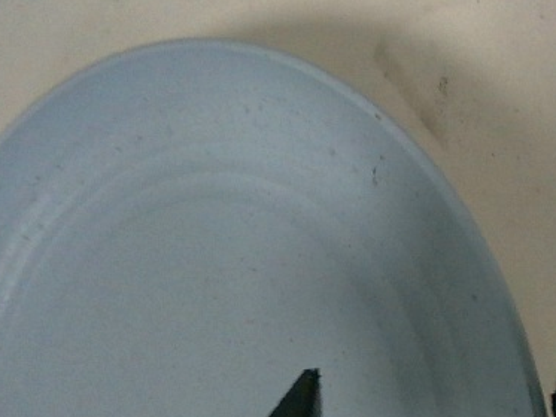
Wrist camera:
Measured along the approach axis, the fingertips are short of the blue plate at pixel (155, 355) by 7.3 cm.
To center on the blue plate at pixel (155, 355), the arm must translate left.
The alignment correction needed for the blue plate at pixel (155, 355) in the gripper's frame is 7.6 cm left and 5.9 cm down.
